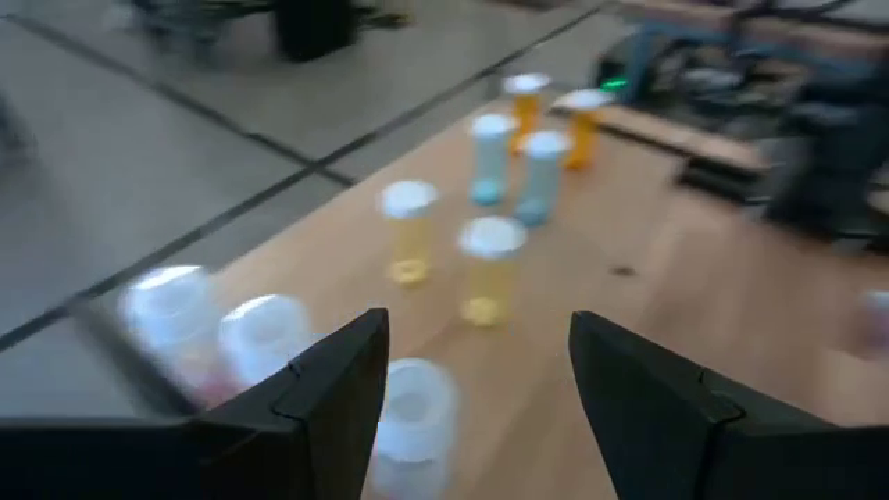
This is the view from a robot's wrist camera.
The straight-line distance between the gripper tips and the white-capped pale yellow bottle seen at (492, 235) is 11.3 cm.
